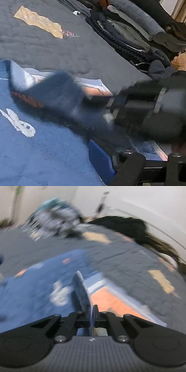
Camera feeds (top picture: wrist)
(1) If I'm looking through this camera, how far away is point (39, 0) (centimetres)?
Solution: 102.5 cm.
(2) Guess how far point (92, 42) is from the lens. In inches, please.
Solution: 33.5 in.
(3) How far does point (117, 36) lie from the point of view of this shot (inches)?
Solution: 37.8 in.
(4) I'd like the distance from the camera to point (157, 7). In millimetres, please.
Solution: 838 mm.
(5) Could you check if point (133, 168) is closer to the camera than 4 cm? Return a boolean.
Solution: False
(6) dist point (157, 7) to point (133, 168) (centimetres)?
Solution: 87.0 cm.
